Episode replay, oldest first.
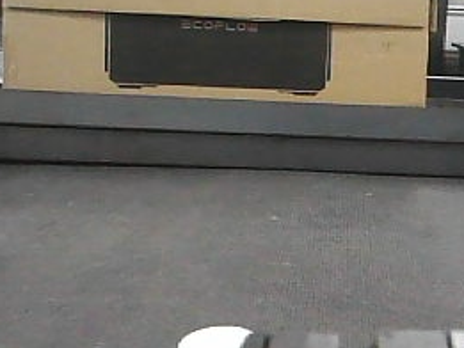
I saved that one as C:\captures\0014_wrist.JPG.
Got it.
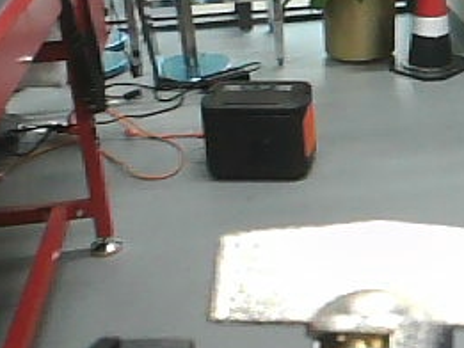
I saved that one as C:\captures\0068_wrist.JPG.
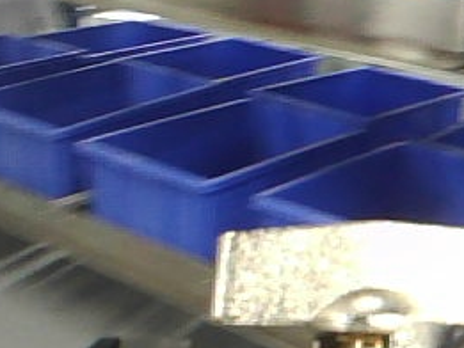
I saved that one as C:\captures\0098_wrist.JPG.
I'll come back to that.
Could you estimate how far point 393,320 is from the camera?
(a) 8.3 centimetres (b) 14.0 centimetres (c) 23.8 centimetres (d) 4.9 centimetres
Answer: b
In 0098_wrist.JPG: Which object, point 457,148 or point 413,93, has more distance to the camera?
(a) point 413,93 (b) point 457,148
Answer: a
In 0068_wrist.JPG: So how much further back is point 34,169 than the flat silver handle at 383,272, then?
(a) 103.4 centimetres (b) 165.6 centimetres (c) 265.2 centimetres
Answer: c
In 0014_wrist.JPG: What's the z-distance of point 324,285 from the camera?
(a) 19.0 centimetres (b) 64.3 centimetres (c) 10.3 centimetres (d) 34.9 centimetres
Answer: b
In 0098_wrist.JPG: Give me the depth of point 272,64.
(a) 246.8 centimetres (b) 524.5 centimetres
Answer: a
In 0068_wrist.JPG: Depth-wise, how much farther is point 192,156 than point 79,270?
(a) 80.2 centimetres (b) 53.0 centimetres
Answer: b
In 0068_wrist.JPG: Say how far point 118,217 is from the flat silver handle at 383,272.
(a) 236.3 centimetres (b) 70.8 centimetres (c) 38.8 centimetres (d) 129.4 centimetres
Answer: a
